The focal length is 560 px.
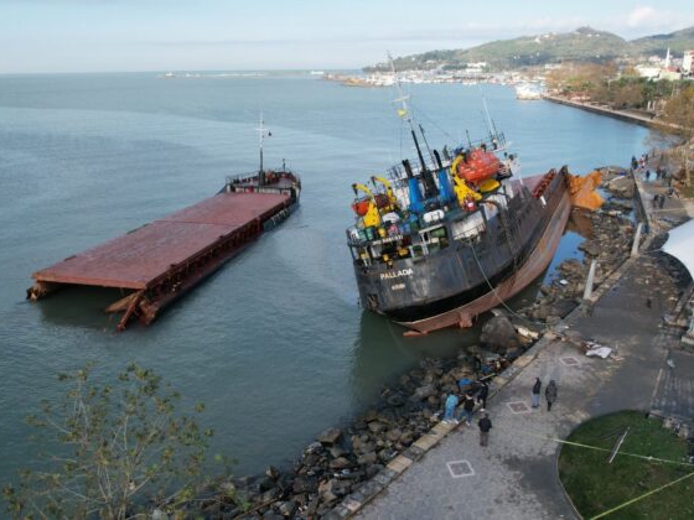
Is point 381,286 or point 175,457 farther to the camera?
point 381,286

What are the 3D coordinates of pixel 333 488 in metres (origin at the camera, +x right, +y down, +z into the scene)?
(-0.43, 7.51, 18.36)

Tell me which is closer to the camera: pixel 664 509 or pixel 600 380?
pixel 664 509

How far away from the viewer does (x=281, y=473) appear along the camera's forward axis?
2096cm

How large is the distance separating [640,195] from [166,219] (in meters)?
45.6

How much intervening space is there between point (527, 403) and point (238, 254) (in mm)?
30302

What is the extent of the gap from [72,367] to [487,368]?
2116 centimetres

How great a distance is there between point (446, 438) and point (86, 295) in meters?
27.4

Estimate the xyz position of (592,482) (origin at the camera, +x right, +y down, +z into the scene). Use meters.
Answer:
(7.33, 6.63, 16.67)

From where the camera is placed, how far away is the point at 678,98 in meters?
68.5

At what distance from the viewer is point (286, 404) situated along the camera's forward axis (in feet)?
85.0

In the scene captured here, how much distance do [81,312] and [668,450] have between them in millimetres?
31934

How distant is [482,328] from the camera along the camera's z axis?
31236 millimetres

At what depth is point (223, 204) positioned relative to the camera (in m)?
55.9

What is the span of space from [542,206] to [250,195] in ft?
103

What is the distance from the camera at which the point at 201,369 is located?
1140 inches

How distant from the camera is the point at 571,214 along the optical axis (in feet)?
189

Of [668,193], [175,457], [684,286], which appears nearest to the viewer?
[175,457]

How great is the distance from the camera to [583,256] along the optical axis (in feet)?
147

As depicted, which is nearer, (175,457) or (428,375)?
(175,457)

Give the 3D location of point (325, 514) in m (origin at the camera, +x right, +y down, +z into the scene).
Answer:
(-0.65, 7.61, 16.69)

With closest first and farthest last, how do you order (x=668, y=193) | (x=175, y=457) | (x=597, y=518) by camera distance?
(x=597, y=518) → (x=175, y=457) → (x=668, y=193)

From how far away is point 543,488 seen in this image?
1678 centimetres
